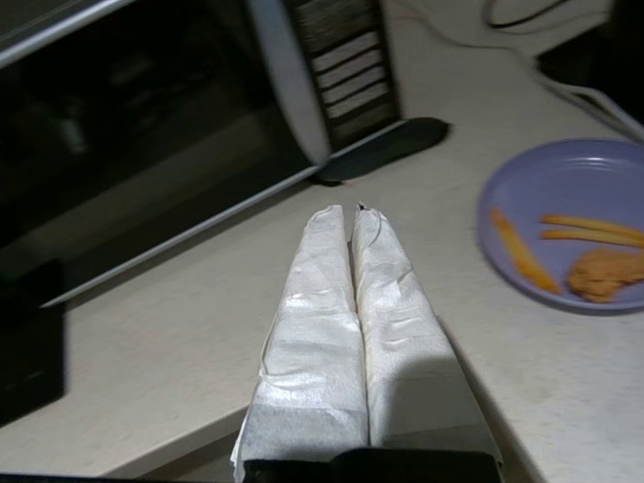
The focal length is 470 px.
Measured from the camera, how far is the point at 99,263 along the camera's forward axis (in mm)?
516

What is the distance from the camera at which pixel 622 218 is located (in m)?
0.441

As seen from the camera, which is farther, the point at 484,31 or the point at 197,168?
the point at 484,31

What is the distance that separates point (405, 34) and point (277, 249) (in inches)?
15.62

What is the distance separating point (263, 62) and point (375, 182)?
189 mm

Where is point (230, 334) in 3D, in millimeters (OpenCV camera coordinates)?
(-93, 95, 476)

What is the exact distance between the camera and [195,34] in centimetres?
39.4

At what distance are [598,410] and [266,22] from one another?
0.405 m

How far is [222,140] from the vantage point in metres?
0.472

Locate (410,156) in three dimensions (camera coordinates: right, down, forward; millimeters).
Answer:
(102, -98, 557)

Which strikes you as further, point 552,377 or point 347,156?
point 347,156

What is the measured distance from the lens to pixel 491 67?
1.995ft

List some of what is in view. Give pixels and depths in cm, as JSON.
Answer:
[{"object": "plate", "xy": [598, 221], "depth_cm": 44.5}]

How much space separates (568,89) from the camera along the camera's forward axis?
1.752ft

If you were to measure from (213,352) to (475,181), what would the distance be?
325 mm

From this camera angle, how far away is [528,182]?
48.6 centimetres

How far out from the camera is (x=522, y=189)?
1.589 ft

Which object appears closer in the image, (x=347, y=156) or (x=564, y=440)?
(x=564, y=440)
